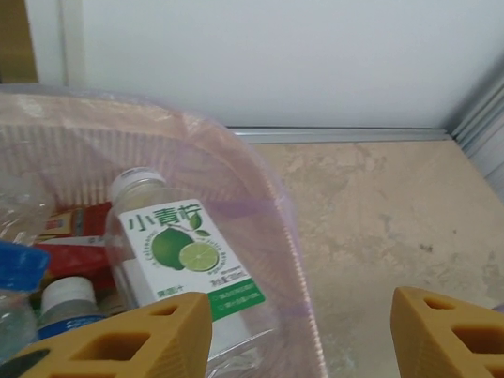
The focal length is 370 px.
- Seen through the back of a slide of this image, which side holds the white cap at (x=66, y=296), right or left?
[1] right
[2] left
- [1] right
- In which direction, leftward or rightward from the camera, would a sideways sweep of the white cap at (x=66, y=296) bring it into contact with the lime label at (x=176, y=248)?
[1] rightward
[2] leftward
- [1] rightward
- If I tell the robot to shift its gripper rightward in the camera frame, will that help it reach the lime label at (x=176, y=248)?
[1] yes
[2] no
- [2] no
